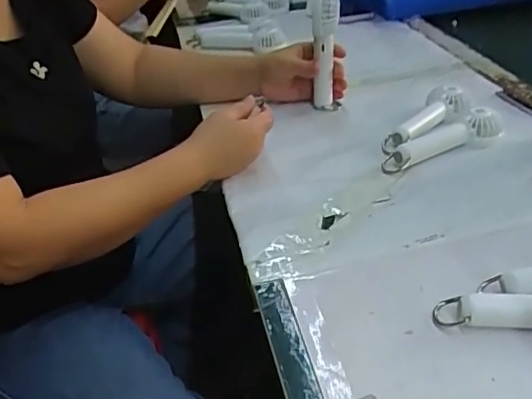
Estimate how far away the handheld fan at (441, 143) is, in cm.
64.3
